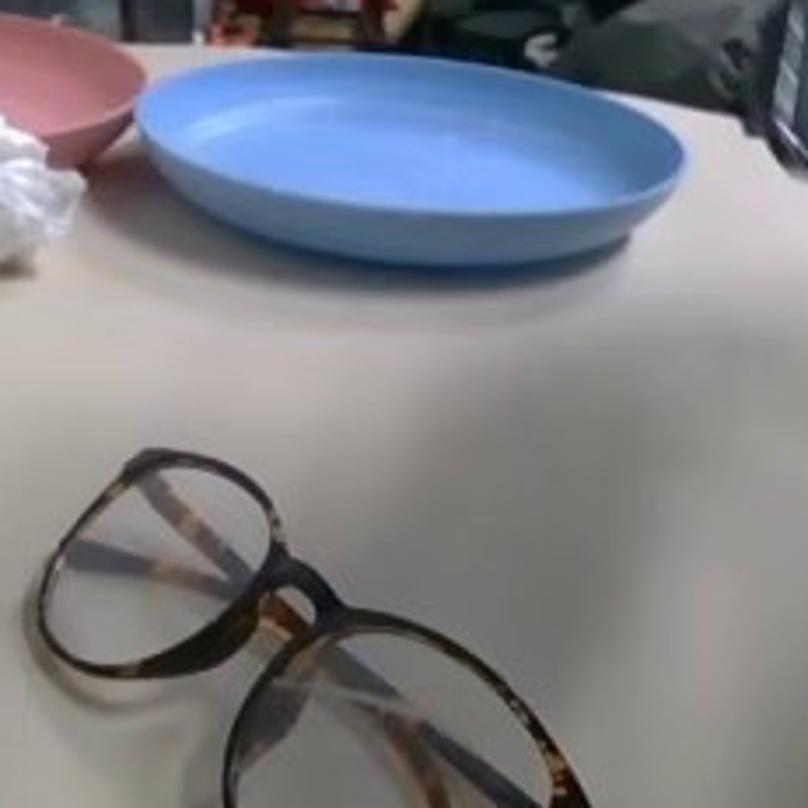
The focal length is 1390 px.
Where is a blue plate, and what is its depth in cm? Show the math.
Position in the image: (348, 155)
Edges: (150, 145), (680, 179)
Size in pixels = sqrt((680 - 150)**2 + (179 - 145)**2) = 531 px
Physical size ~ 19.0 cm
Depth = focal length * physical size / size in pixels = 1390 * 19.0 / 531 = 49.7 cm
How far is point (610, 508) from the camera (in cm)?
32.0
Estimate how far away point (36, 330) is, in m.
0.389
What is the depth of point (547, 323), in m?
0.418
